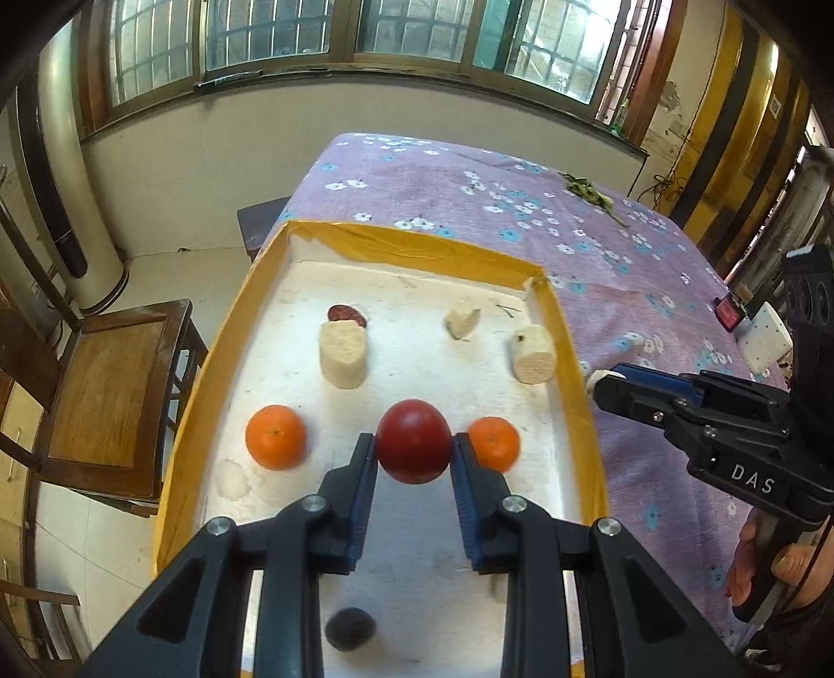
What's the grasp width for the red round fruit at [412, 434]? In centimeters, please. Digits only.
2.7
